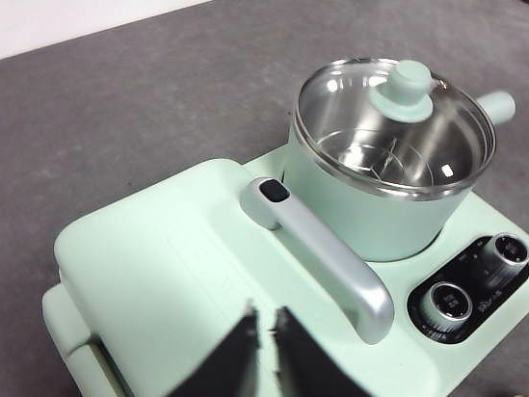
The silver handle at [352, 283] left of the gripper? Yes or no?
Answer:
No.
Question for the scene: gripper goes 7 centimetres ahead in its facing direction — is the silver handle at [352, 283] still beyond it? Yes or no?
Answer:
Yes.
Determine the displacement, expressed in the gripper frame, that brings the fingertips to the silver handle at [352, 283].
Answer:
5.1 centimetres right; 6.3 centimetres down; 13.6 centimetres forward.
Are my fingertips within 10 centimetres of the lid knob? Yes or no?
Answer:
No.
